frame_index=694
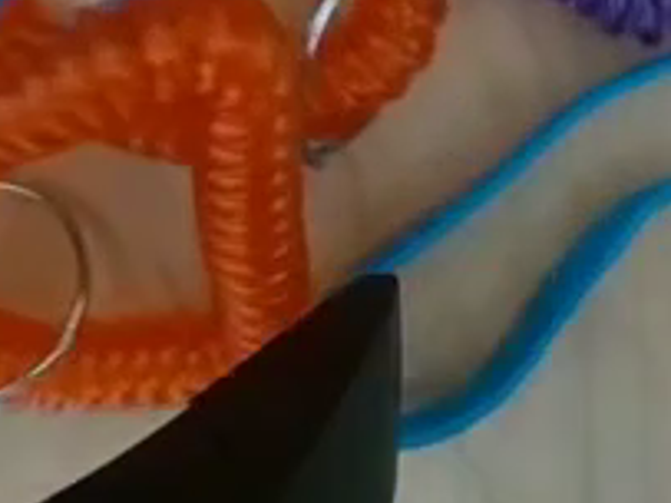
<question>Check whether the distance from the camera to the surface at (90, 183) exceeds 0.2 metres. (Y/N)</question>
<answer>N</answer>
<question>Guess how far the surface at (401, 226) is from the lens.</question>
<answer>0.130 metres</answer>
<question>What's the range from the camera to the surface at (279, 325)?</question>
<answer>0.119 metres</answer>
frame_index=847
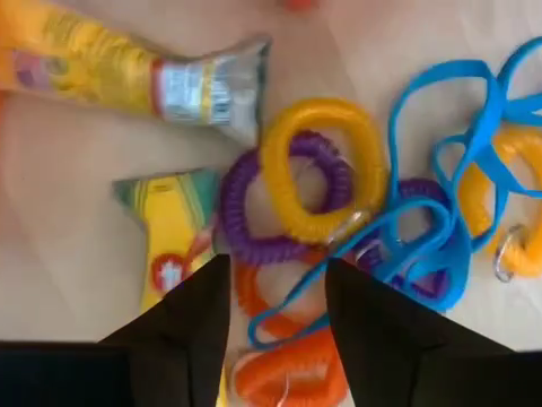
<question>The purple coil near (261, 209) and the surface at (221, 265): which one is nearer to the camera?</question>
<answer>the surface at (221, 265)</answer>
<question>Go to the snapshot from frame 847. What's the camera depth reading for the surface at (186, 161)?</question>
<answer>0.159 metres</answer>
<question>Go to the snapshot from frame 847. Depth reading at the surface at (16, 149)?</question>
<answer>0.155 metres</answer>
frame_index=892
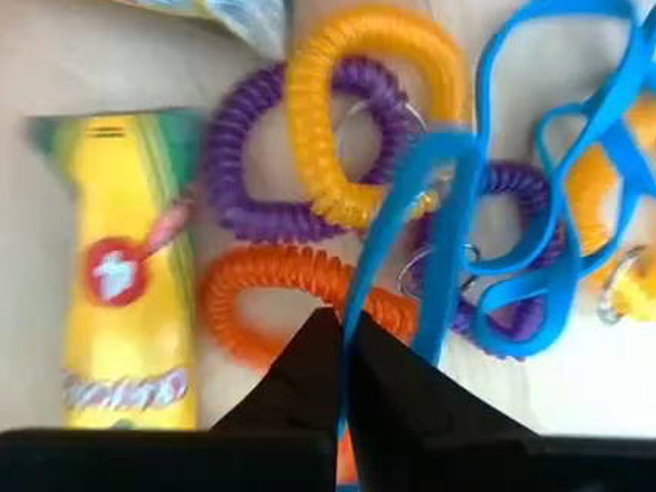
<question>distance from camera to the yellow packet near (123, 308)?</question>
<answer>0.116 metres</answer>
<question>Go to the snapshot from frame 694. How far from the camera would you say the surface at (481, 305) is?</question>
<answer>0.132 metres</answer>
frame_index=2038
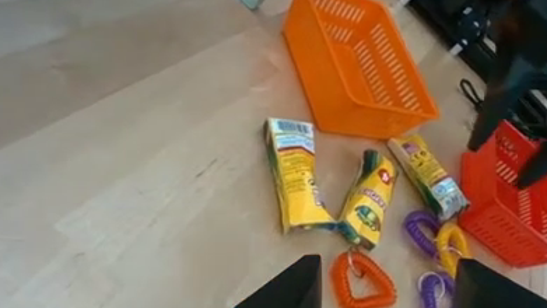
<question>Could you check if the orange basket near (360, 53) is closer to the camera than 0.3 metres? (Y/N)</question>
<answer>N</answer>
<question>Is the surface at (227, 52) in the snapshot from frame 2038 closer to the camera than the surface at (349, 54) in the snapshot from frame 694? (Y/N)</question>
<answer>N</answer>
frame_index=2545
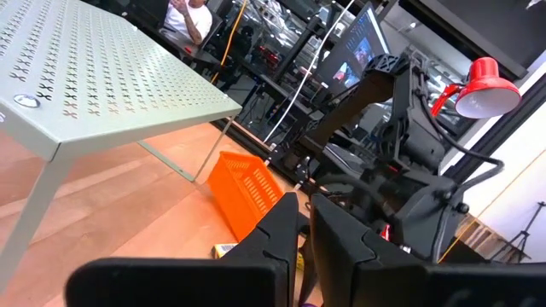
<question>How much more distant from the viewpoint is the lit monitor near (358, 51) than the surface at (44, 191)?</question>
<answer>1.239 metres</answer>
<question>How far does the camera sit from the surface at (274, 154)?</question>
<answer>0.797 metres</answer>
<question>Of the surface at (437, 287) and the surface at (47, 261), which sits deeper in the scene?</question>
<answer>the surface at (47, 261)</answer>
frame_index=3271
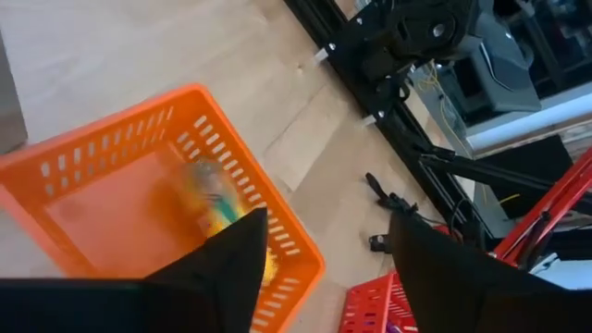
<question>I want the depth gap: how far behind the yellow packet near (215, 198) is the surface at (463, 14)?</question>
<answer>0.100 metres</answer>
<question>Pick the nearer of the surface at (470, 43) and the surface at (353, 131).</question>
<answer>the surface at (470, 43)</answer>
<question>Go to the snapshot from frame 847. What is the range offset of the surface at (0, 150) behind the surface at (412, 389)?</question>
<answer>0.091 metres</answer>
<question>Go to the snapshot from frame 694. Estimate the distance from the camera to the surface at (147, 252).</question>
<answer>0.129 metres</answer>
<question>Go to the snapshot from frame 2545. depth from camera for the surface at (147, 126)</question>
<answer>0.174 metres</answer>
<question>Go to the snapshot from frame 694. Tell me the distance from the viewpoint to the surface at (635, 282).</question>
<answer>0.132 metres</answer>
